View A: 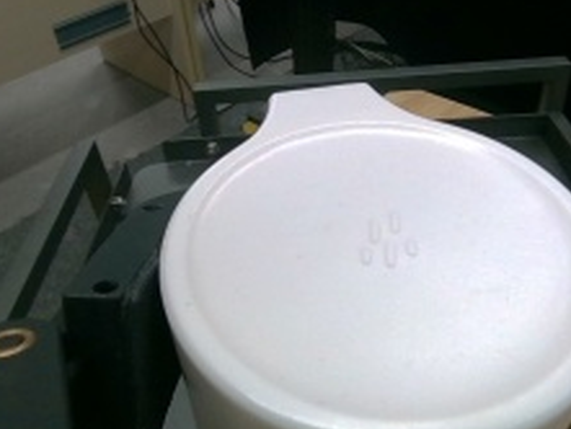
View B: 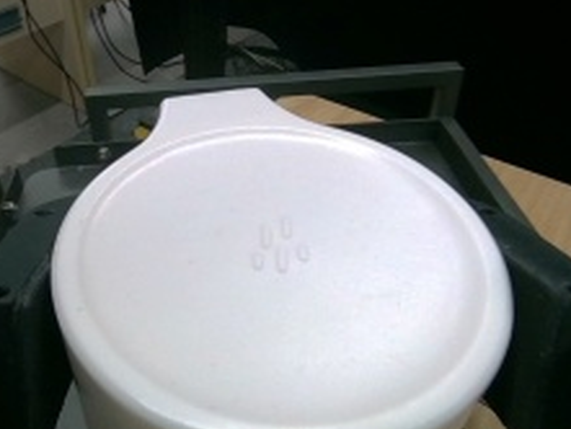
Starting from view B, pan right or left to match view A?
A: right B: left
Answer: B: left
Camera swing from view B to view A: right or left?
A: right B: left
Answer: B: left
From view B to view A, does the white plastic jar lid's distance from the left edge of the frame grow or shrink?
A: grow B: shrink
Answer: A: grow
